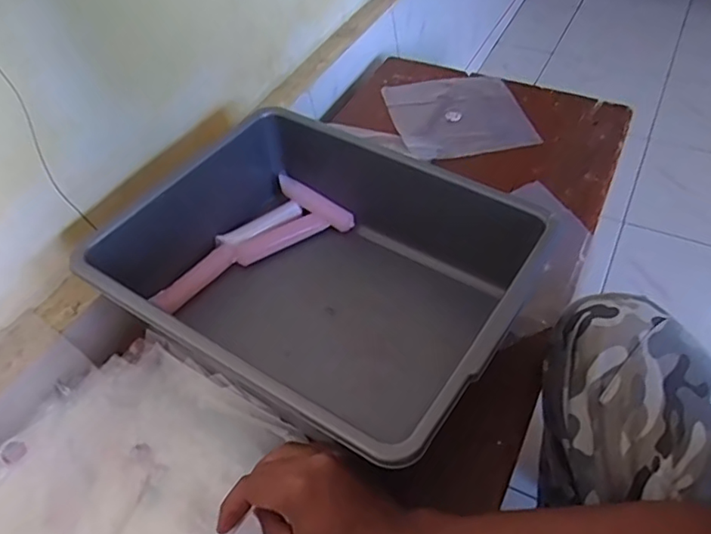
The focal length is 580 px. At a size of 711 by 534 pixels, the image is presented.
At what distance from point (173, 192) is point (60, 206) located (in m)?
0.113

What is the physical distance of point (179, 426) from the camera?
0.561 m

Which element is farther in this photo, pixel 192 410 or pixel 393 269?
pixel 393 269

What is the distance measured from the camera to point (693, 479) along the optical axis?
44.4 centimetres

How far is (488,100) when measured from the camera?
2.918 ft

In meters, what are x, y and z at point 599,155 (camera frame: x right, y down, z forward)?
(0.337, -0.154, 0.794)

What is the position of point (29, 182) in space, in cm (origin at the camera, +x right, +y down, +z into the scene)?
(-31.5, -8.2, 57.8)

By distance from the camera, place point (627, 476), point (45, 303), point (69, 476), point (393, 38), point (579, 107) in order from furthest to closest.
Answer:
point (393, 38)
point (579, 107)
point (45, 303)
point (69, 476)
point (627, 476)

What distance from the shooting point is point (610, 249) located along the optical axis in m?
1.110

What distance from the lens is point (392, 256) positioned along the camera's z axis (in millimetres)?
703

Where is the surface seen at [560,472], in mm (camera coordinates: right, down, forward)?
(193, 193, 542)

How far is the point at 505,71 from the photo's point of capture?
1540mm

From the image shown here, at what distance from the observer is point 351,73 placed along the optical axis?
40.85 inches

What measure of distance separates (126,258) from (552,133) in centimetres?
59.5

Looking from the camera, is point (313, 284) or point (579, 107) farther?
point (579, 107)

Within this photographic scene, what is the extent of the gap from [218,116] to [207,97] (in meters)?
0.030

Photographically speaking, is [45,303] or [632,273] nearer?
[45,303]

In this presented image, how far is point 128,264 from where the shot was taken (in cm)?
61.7

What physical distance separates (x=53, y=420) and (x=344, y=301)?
0.307m

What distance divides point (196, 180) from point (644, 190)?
90.1 cm

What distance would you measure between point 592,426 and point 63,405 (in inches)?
19.22

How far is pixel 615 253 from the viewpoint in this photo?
1.106 metres

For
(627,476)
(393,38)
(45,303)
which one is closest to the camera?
(627,476)
